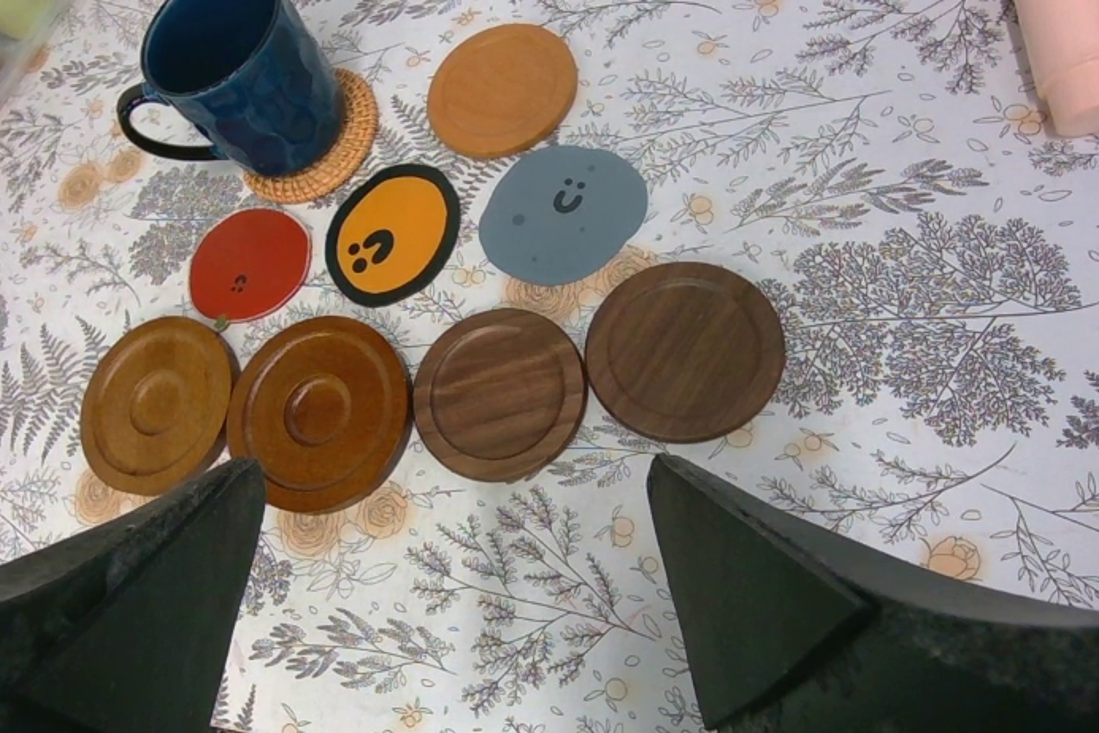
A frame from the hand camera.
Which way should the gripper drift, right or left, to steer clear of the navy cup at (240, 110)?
Right

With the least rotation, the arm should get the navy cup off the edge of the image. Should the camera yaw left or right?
Right

